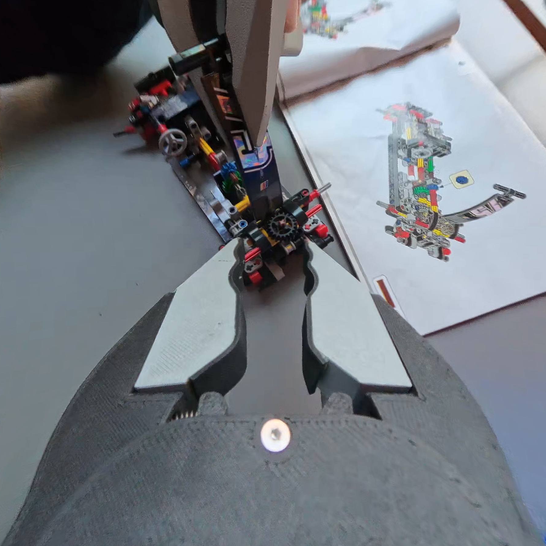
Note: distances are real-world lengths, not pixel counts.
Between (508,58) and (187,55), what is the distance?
304mm

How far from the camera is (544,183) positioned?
0.188 meters

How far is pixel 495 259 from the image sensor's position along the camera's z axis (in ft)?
0.592

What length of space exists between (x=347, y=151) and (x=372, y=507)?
0.234m

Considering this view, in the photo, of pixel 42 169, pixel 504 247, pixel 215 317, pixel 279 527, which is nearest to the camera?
pixel 279 527

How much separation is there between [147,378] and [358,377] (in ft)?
0.182

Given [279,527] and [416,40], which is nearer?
[279,527]

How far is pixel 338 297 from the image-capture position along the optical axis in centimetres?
9.2

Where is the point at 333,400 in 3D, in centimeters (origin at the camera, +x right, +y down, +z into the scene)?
(1.5, 3.1, 6.0)

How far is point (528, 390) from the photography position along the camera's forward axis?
0.158 metres

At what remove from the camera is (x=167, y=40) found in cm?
28.8

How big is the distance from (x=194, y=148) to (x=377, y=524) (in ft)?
0.781

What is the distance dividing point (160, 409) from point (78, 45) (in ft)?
1.133

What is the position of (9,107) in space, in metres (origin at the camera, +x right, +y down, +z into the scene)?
(-0.312, -0.196, 0.289)

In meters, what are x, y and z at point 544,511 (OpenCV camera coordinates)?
(0.154, 0.134, 0.141)

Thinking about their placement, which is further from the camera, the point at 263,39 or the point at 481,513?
the point at 263,39

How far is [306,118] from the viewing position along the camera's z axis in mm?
230

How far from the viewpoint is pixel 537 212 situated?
18.4 cm

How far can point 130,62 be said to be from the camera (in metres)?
0.285

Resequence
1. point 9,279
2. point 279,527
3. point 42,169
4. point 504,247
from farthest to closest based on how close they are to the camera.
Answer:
point 42,169 > point 9,279 > point 504,247 > point 279,527

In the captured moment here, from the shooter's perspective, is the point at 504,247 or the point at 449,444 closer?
the point at 449,444

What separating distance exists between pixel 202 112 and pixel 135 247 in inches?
5.15

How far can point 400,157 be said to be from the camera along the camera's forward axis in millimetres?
210
